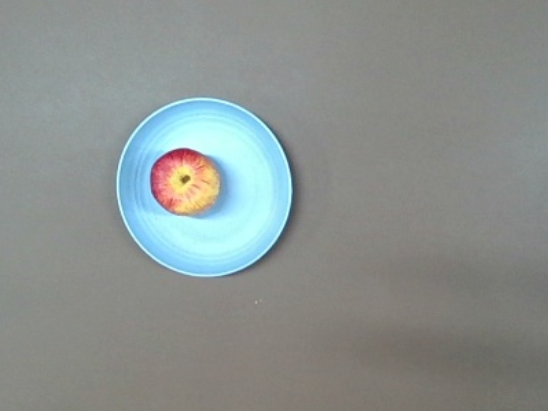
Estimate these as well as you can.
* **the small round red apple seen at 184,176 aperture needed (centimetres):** 7
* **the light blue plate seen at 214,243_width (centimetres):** 20
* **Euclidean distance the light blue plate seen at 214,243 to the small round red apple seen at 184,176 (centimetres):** 10
